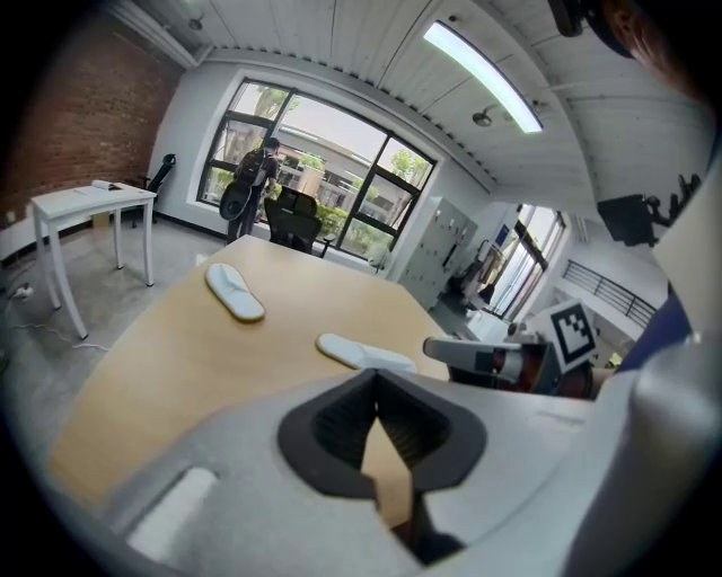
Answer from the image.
(1) Is pixel x=405, y=194 at a shallower depth than pixel x=328, y=154? Return a boolean.
Solution: False
(2) What's the straight distance from pixel x=405, y=194 over to pixel x=353, y=201? Roughly is fine.
Solution: About 0.9 m
(3) Compute the depth of pixel x=353, y=201 in camera coordinates. Roughly is fine.
Solution: About 2.6 m
(4) Please verify whether the lens is less than 2 m from pixel x=477, y=299. Return a boolean.
Solution: False
(5) How far away does pixel x=335, y=210 sit from the point where this was shot? Roughly is fine.
Solution: About 2.6 m
